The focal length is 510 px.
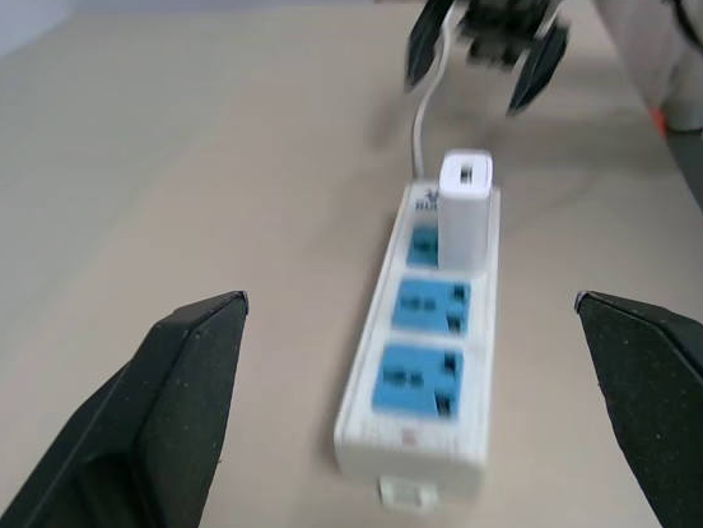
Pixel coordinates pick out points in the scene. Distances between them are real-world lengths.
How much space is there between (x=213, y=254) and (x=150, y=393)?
0.890ft

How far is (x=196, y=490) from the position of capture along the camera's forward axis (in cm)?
7.5

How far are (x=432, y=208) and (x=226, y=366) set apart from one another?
220 mm

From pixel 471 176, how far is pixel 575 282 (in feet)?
0.33

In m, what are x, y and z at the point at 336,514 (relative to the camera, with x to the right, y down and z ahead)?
(-0.006, 0.102, 0.202)

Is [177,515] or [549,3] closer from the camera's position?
[177,515]

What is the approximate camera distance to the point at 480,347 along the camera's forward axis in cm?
21.7

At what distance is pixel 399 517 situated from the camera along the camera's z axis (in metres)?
0.20

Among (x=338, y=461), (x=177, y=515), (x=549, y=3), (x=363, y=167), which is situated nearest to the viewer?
(x=177, y=515)

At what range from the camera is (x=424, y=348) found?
22.0 centimetres

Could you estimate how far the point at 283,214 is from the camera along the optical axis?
0.35 meters

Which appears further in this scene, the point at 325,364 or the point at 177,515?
the point at 325,364

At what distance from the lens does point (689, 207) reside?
1.034 feet

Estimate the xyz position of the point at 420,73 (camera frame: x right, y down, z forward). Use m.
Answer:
(0.046, -0.127, 0.334)

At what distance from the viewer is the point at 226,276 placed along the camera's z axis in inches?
12.25

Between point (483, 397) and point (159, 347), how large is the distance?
0.15 metres

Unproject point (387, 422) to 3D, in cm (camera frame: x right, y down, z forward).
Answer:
(1.4, 6.2, 19.6)

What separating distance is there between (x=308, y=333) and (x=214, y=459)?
18.9 cm

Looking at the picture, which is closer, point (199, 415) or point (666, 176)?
point (199, 415)

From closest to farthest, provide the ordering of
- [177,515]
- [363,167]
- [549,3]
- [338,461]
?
[177,515], [338,461], [549,3], [363,167]

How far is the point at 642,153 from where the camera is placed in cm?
36.4

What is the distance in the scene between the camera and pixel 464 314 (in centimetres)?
23.2

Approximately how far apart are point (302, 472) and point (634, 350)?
0.17 metres
